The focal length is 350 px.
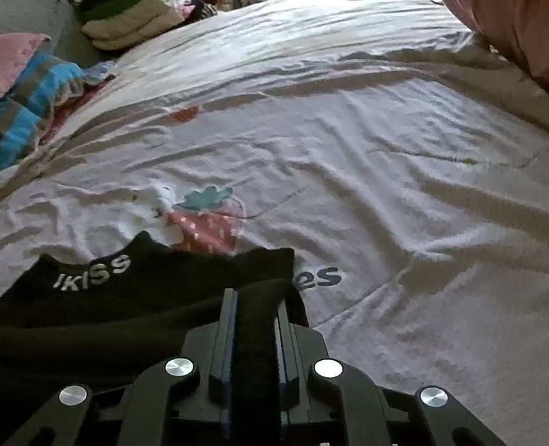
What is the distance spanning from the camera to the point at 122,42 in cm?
143.8

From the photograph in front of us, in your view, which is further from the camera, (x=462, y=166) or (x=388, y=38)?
(x=388, y=38)

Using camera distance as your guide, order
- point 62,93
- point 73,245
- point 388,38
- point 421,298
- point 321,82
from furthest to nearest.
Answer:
point 62,93
point 388,38
point 321,82
point 73,245
point 421,298

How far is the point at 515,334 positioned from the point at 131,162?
472 mm

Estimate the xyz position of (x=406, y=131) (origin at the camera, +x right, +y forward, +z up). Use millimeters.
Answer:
(135, 324, 92)

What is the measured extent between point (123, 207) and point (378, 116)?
308 millimetres

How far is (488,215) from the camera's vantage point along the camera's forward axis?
0.22 m

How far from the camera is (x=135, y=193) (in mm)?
386

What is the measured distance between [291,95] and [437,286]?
1.104ft

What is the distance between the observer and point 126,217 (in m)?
0.36

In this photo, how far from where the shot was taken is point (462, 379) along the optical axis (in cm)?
15.4

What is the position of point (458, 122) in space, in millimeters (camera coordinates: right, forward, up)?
(192, 310, 102)

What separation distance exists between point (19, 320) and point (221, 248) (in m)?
0.23

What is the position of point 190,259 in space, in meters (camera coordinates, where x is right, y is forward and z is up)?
(-0.069, 0.277, -0.030)

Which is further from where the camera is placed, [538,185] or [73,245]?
[73,245]

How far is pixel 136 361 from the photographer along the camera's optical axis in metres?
0.15

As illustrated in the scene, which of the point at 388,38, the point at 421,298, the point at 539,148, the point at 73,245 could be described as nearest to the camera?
the point at 421,298

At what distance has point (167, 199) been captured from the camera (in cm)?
34.9

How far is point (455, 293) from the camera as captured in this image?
7.61 inches

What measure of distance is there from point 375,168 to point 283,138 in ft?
0.40

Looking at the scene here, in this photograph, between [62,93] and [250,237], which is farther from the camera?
[62,93]

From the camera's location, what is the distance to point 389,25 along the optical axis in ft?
2.04

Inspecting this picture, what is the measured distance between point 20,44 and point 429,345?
1108 millimetres
